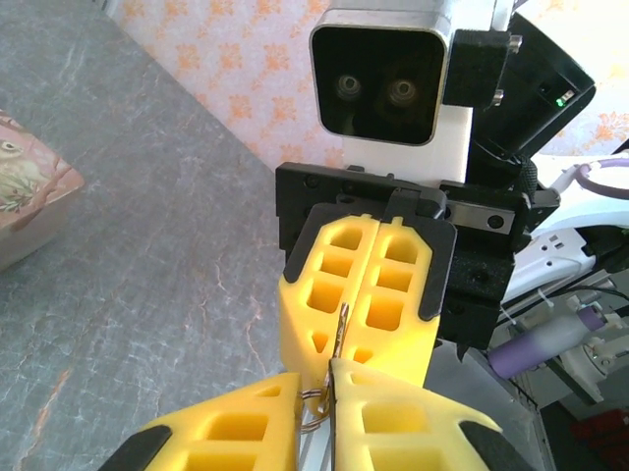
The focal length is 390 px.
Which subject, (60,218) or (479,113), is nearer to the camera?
(479,113)

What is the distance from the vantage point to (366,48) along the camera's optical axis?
0.116 meters

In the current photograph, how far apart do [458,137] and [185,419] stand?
12.6 centimetres

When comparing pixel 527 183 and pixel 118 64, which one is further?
pixel 118 64

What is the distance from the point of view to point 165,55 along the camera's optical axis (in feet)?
2.563

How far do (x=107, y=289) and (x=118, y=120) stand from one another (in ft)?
0.954

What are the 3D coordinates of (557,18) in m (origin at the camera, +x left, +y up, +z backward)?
(-0.377, 0.333, -0.583)

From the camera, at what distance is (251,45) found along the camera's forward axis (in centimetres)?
72.4

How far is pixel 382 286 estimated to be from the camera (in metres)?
0.124

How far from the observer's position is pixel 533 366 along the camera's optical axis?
89.7 centimetres

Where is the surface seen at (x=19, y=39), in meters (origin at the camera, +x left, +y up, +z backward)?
(0.399, 0.270, -0.527)

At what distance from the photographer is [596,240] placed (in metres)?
0.410

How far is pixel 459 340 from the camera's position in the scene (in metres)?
0.168

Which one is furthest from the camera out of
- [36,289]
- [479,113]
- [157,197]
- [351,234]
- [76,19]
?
[76,19]

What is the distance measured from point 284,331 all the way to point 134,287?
1.123ft

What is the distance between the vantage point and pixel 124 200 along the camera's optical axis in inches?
18.72

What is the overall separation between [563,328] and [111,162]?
3.106 ft
